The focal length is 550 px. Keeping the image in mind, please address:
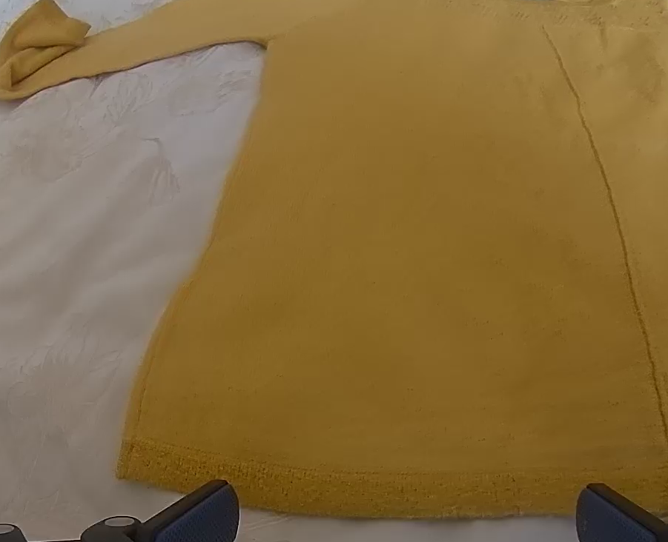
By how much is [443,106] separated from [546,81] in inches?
3.18

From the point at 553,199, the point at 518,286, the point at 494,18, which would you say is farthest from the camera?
the point at 494,18

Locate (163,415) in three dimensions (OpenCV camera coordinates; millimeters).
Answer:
(-72, 57, 215)

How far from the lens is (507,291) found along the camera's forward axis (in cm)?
23.2

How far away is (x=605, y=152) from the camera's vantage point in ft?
0.94

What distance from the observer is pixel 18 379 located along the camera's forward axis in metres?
0.24

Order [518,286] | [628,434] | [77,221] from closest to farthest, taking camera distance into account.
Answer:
1. [628,434]
2. [518,286]
3. [77,221]

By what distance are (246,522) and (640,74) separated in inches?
15.12

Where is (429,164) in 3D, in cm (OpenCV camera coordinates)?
(4.9, -5.7, 28.8)

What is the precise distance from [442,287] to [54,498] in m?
0.19

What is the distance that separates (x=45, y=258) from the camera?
28.9 cm

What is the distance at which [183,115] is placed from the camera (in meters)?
0.35

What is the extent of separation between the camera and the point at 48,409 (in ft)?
0.75

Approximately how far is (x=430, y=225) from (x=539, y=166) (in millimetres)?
76

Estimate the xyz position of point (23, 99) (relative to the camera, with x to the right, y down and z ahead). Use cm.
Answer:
(-27.1, -15.7, 40.9)

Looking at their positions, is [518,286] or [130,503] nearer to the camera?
[130,503]

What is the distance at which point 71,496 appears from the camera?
0.662 ft

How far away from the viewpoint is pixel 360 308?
0.24 meters

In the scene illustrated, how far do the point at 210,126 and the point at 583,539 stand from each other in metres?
0.30

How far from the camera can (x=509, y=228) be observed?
10.01 inches

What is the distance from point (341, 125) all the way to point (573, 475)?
0.23 meters

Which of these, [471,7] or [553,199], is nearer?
[553,199]

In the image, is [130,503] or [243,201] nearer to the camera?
[130,503]
